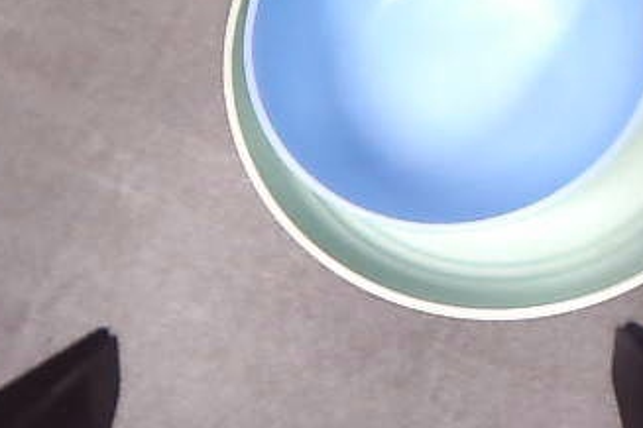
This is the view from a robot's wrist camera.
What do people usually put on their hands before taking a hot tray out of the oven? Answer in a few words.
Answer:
Oven mitts
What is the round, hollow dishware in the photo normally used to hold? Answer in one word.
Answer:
Food
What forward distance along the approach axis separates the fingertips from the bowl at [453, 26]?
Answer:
239mm
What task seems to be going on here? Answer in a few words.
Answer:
Stacking or unstacking bowls
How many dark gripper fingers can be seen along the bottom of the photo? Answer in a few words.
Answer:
Two gripper fingers
